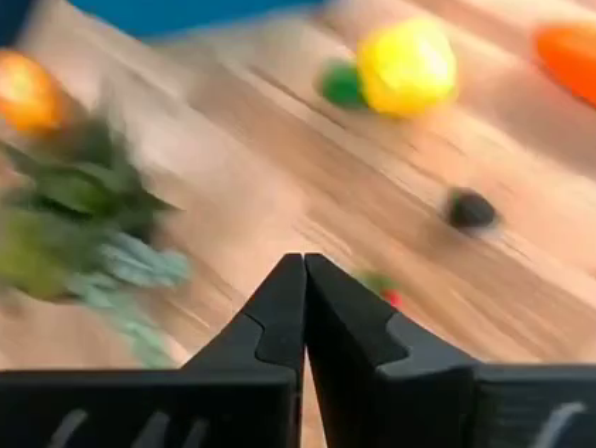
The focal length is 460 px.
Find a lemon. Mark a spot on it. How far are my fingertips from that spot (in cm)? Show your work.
Where the fingertips would meet: at (308, 272), depth ≈ 10.9 cm
Lemon: at (408, 64), depth ≈ 24.4 cm
Forward = object depth - fingertip depth = 24.4 - 10.9 = 13.5 cm
Right of the fingertips ≈ 6.6 cm
Down from the fingertips ≈ -8.7 cm
Straight-line distance = sqrt(forward^2 + right^2 + down^2) = sqrt(13.5^2 + 6.6^2 + (-8.7)^2) = 17.4 cm
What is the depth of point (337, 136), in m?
0.296
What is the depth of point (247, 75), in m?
0.322
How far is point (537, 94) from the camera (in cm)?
26.5
